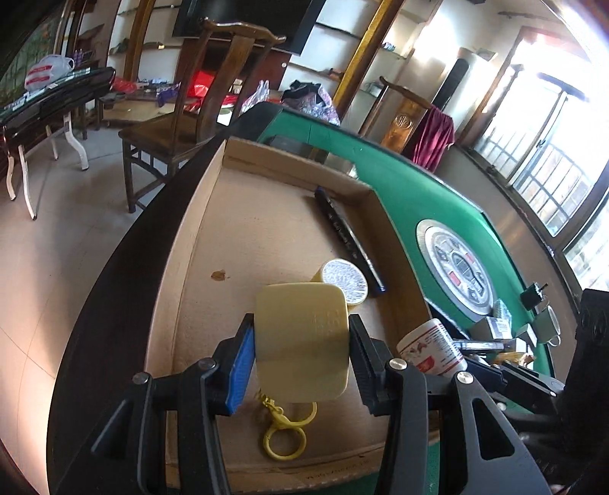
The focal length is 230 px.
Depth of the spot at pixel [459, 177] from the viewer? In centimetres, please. 153.2 centimetres.
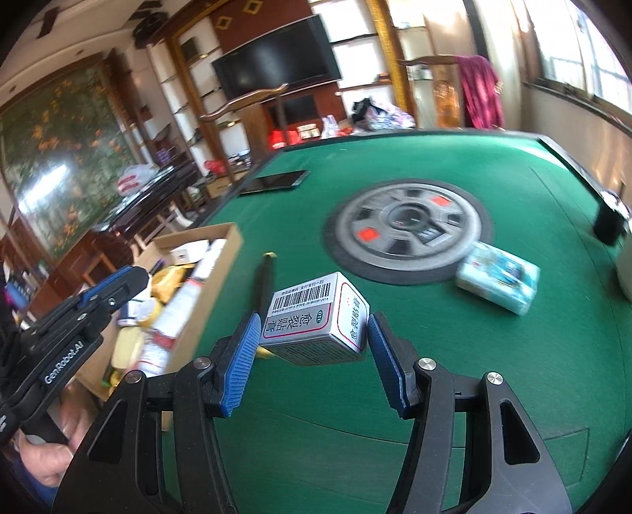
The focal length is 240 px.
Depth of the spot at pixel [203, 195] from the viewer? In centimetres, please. 256.5 centimetres.
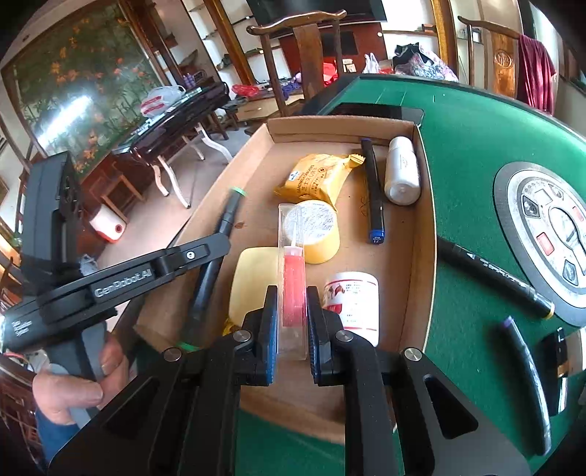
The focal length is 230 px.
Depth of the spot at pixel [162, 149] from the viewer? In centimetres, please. 118.0 centimetres.
